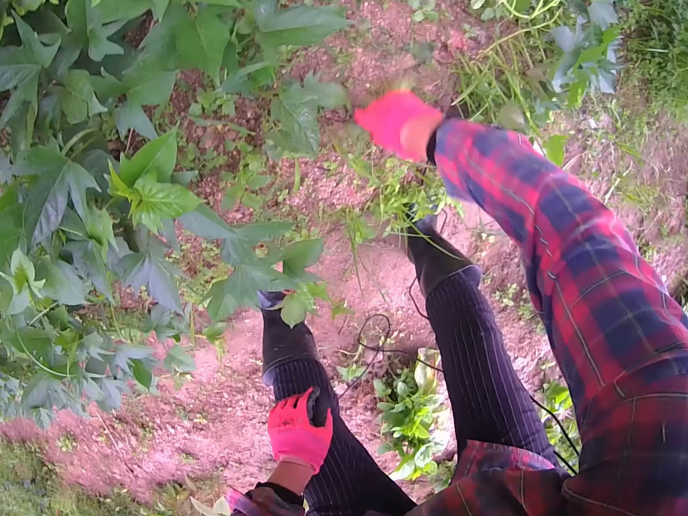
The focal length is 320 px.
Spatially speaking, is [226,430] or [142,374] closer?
[142,374]

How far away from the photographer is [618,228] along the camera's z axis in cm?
18.9

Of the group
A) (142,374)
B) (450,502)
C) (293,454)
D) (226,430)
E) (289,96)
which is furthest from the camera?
(226,430)

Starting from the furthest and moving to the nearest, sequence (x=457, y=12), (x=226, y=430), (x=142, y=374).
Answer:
(x=226, y=430) → (x=142, y=374) → (x=457, y=12)

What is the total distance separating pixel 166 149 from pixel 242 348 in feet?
2.607

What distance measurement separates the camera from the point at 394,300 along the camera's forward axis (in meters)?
0.944

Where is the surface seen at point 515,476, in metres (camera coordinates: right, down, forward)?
(0.133, 0.175, 0.183)

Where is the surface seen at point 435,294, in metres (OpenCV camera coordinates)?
(0.181, 0.074, 0.621)

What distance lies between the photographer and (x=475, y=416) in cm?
40.7

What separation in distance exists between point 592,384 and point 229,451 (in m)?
1.205

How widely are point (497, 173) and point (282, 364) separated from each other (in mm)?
557

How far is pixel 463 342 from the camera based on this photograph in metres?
0.454

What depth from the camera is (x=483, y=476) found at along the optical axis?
21.6 cm

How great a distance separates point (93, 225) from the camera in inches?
10.67

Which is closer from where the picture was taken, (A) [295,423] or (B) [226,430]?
(A) [295,423]

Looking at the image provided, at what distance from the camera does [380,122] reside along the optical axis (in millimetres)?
420

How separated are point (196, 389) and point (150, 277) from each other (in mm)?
744

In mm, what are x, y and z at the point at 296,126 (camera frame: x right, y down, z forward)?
(-59, -158, 365)

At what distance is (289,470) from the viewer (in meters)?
0.391

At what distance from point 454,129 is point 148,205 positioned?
12.97 inches

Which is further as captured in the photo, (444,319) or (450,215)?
(450,215)

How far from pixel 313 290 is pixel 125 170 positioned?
37.3 centimetres

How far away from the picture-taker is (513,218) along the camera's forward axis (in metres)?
0.264
